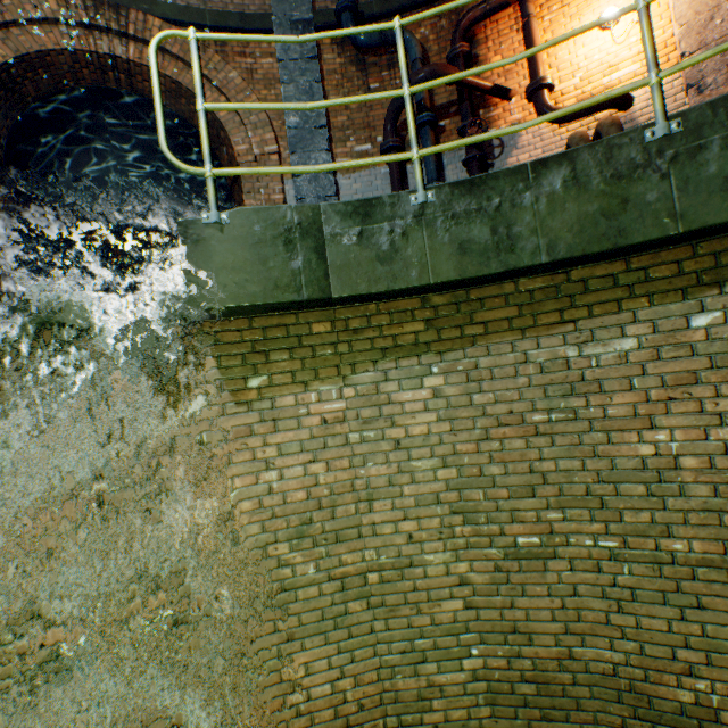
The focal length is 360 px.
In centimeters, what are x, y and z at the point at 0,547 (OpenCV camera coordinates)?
(-211, 107, 212)

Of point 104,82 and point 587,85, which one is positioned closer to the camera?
point 587,85

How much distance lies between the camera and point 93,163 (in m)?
8.53

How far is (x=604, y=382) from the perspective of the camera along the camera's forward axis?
2.58 meters

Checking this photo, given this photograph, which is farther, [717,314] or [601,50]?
[601,50]

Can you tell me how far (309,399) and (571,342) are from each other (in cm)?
200

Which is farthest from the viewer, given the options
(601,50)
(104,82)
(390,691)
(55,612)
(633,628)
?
(104,82)

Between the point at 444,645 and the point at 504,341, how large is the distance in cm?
240

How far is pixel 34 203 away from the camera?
7.93 meters

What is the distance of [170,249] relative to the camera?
14164mm

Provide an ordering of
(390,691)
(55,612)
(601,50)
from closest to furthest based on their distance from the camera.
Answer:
(55,612) → (390,691) → (601,50)

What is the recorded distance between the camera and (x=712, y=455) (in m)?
2.34

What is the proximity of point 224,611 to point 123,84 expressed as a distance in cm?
780

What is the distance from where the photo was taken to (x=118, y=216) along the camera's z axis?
439 inches

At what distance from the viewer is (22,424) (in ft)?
7.28

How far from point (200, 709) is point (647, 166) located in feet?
15.0

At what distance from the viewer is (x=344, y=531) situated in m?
2.84

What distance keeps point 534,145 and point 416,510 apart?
566cm

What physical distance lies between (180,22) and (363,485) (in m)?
7.57

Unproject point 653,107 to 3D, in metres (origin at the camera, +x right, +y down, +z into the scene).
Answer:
(1.71, -1.51, 2.14)

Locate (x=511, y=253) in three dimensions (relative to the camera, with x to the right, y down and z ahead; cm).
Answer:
(100, -75, 246)

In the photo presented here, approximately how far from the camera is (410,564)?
285 centimetres
